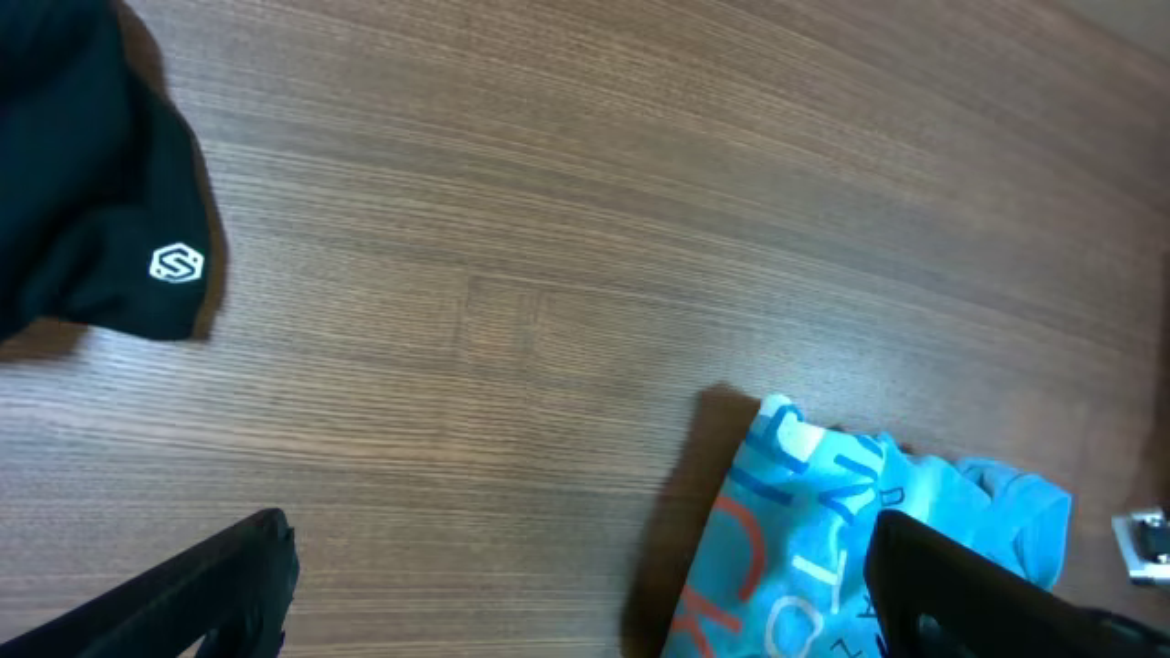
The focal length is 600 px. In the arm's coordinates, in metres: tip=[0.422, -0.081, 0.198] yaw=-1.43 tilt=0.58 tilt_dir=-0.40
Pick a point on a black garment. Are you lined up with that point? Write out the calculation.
Black garment: pixel (103, 212)
Going straight down, the gripper lands at: (448, 408)
Error right in the image ~ -0.139 m
Error up in the image ~ 0.082 m
Image right, in the arm's axes = (cos(yaw), sin(yaw)) = (cos(-1.43), sin(-1.43)) = (0.140, -0.990)
Image up, in the arm's axes = (-sin(yaw), cos(yaw)) = (0.990, 0.140)
Move = error right * image right + error up * image up = -0.139 * (0.140, -0.990) + 0.082 * (0.990, 0.140) = (0.062, 0.149) m
Goal = tip + move = (0.422, -0.081) + (0.062, 0.149) = (0.484, 0.068) m
Distance to move = sqrt(0.062**2 + 0.149**2) = 0.161 m
Lined up (within 0.02 m)? 0.161 >= 0.02, so no
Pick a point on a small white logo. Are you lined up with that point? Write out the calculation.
Small white logo: pixel (176, 264)
Going straight down, the gripper lands at: (448, 408)
Error right in the image ~ -0.114 m
Error up in the image ~ 0.064 m
Image right, in the arm's axes = (cos(yaw), sin(yaw)) = (cos(-1.43), sin(-1.43)) = (0.140, -0.990)
Image up, in the arm's axes = (-sin(yaw), cos(yaw)) = (0.990, 0.140)
Move = error right * image right + error up * image up = -0.114 * (0.140, -0.990) + 0.064 * (0.990, 0.140) = (0.047, 0.122) m
Goal = tip + move = (0.422, -0.081) + (0.047, 0.122) = (0.469, 0.041) m
Distance to move = sqrt(0.047**2 + 0.122**2) = 0.131 m
Lined up (within 0.02 m)? 0.131 >= 0.02, so no
